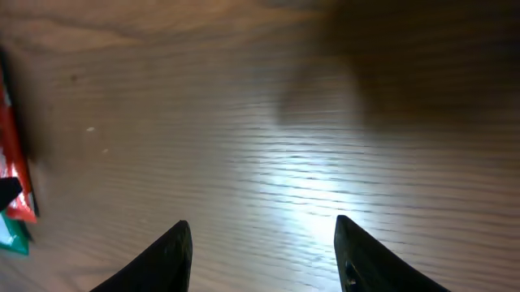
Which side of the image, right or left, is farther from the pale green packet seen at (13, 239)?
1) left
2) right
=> 2)
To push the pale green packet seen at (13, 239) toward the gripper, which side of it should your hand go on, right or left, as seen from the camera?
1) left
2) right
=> 1)
